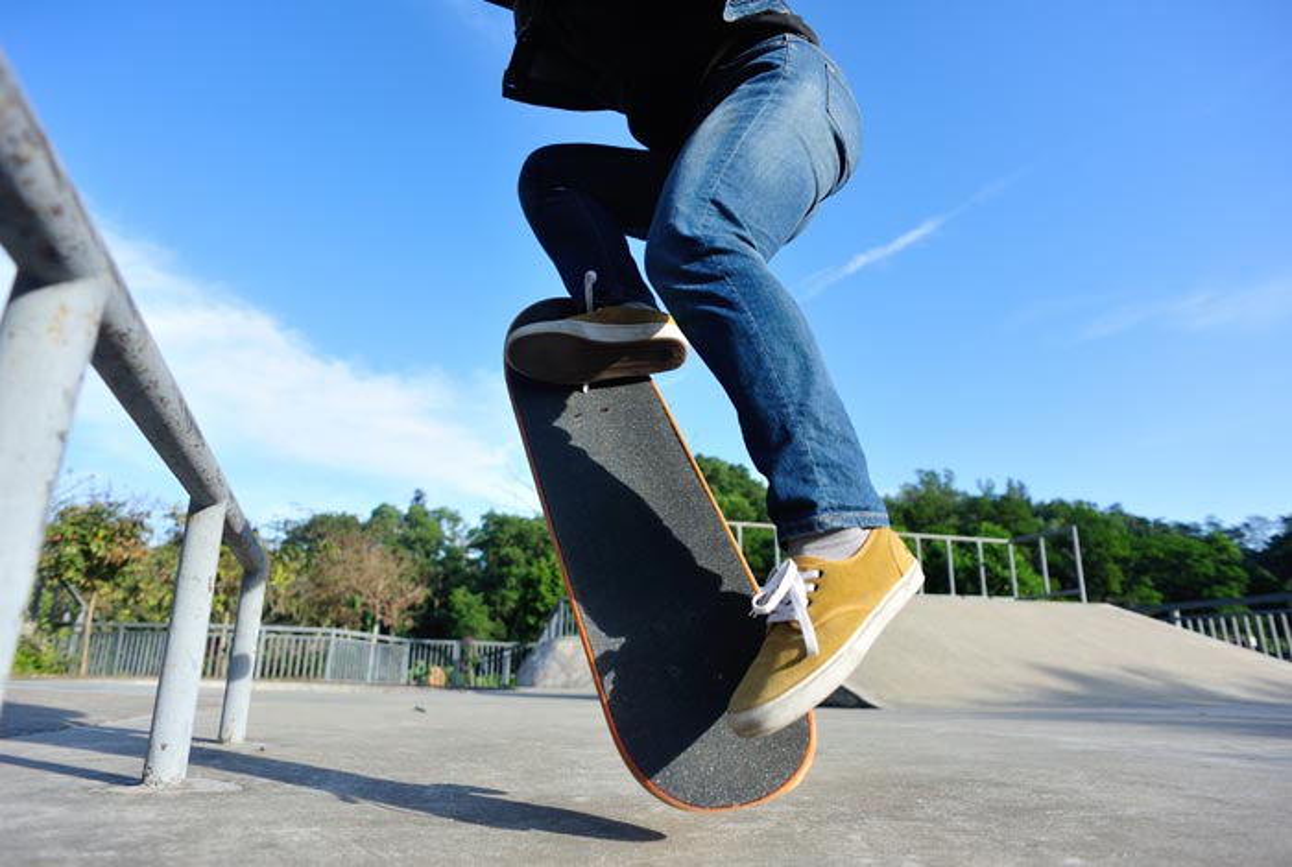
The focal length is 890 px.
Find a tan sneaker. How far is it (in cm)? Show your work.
Location: (820, 629)
Endpoints: (735, 731), (899, 537)
Span in pixels = sqrt((899 - 735)^2 + (731 - 537)^2) = 254 px
Actual span ≈ 26.2 cm
Distance from the camera = focal length * actual span / span in pixels = 890 * 26.2 / 254 = 91.8 cm
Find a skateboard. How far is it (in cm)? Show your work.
Location: (652, 587)
Endpoints: (541, 303), (733, 808)
Span in pixels = sqrt((733 - 541)^2 + (808 - 303)^2) = 540 px
Actual span ≈ 67.0 cm
Distance from the camera = focal length * actual span / span in pixels = 890 * 67.0 / 540 = 110.4 cm
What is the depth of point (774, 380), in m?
0.986
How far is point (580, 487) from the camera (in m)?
1.207
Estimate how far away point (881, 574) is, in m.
0.947
